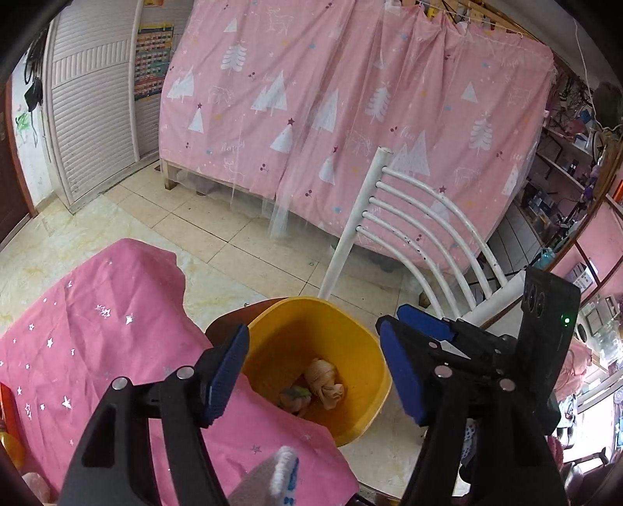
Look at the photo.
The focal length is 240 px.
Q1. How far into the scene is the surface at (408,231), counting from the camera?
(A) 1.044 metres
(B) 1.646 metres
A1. A

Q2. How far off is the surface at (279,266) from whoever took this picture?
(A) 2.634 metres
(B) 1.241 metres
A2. B

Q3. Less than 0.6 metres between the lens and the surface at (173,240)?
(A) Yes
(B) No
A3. B

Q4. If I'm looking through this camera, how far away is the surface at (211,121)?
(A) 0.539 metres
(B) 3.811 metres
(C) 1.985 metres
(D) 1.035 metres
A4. D

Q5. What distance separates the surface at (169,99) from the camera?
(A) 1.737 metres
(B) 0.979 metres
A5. B

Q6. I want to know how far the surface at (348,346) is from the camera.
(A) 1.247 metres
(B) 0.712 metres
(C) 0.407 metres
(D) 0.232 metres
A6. C

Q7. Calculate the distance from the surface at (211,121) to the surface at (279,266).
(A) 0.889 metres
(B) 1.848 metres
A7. A

